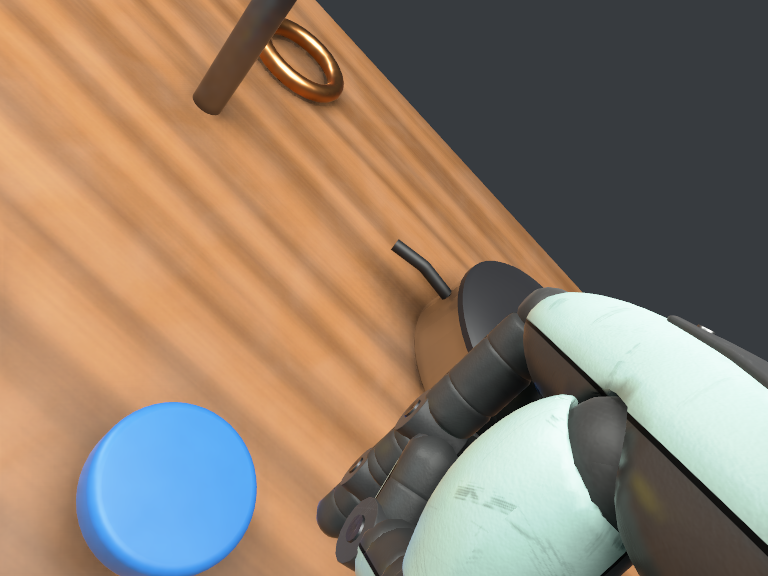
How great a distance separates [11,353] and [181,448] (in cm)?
8.7

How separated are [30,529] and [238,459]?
78 millimetres

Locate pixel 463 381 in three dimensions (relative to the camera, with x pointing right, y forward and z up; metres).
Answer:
(0.018, 0.124, -0.021)

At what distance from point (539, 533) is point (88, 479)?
177 mm

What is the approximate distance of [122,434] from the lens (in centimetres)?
20.6

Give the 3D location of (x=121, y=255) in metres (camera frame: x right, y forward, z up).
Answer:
(-0.138, 0.293, 0.017)

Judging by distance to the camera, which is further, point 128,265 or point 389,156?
point 389,156

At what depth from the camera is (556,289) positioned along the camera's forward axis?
4.78 inches

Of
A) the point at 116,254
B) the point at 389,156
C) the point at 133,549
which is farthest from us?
the point at 389,156

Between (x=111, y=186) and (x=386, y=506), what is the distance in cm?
27.0

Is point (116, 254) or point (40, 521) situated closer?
point (40, 521)

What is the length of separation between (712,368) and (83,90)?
367mm

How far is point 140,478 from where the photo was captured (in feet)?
0.66

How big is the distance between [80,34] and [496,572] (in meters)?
0.40

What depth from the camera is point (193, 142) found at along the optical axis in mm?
372

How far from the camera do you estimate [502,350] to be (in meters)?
0.12

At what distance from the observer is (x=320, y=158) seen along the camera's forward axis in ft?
1.51

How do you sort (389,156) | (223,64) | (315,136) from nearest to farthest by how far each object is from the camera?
1. (223,64)
2. (315,136)
3. (389,156)

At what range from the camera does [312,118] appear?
0.48 meters

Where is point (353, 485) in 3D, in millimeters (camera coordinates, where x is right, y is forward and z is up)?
(-7, 134, -47)

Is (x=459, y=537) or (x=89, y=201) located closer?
(x=459, y=537)

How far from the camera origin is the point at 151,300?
0.29 meters

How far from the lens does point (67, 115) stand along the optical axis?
1.037ft
